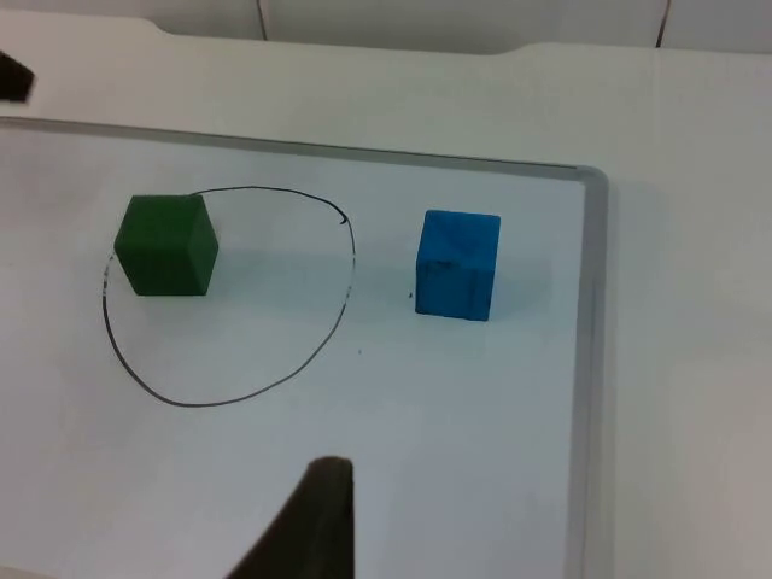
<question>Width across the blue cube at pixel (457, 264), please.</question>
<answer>Roughly 4.8cm.</answer>
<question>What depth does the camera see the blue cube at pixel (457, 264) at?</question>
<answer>I'd say 44.0cm.</answer>
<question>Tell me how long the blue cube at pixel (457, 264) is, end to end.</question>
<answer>My estimate is 6.7cm.</answer>
